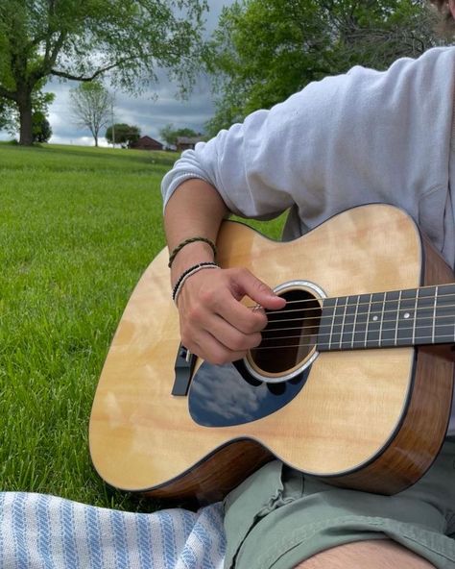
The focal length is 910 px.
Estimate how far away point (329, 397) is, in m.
1.078
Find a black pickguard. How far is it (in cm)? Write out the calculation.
Position in the image: (236, 395)
Edges: (188, 398), (299, 390)
Size in pixels = sqrt((299 - 188)^2 + (398 - 390)^2) = 111 px
Real size ≈ 14.5 cm
Depth = focal length * real size / size in pixels = 910 * 14.5 / 111 = 118.9 cm
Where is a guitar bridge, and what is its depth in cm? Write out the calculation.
Position in the image: (182, 371)
Edges: (179, 395), (186, 348)
Size in pixels = sqrt((186 - 179)^2 + (395 - 348)^2) = 48 px
Real size ≈ 6.6 cm
Depth = focal length * real size / size in pixels = 910 * 6.6 / 48 = 125.1 cm
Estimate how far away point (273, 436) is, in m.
1.105
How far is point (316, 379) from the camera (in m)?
1.107
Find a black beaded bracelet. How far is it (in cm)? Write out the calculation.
Position in the image: (189, 274)
Edges: (172, 291), (210, 260)
Size in pixels = sqrt((210 - 172)^2 + (291 - 260)^2) = 49 px
Real size ≈ 7.1 cm
Depth = focal length * real size / size in pixels = 910 * 7.1 / 49 = 131.9 cm
